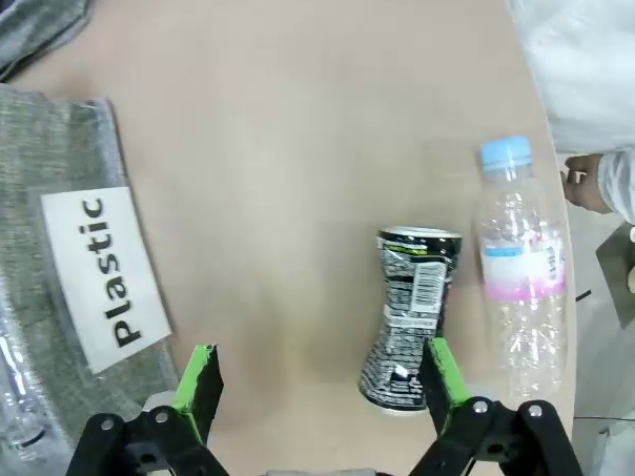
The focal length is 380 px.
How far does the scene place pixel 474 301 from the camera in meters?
0.244

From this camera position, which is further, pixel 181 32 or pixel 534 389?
pixel 181 32

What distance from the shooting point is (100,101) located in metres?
0.240

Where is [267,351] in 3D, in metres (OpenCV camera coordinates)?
(-0.034, 0.078, 0.253)

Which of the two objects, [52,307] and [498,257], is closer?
[52,307]

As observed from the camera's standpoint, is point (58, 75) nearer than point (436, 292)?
No

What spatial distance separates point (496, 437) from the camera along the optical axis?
8.6 cm

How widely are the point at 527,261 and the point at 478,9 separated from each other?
0.185m

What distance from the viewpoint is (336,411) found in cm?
25.4

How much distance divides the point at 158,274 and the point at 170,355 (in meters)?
0.061

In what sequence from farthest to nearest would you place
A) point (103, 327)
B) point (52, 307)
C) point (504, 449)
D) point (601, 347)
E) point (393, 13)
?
point (601, 347) → point (393, 13) → point (103, 327) → point (52, 307) → point (504, 449)

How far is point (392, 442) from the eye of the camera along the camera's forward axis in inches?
10.04

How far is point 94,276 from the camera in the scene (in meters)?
0.199

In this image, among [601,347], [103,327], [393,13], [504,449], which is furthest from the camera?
[601,347]

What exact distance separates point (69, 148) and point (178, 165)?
0.077 metres

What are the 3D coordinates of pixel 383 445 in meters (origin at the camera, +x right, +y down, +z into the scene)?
(0.050, 0.156, 0.255)

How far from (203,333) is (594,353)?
1480mm

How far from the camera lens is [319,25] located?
0.769ft

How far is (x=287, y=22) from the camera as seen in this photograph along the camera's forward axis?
23.5cm

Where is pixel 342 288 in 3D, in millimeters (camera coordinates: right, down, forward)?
(16, 33, 248)

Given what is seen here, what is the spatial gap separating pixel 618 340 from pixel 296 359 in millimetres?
1515

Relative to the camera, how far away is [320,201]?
0.801 feet

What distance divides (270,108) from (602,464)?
1935mm
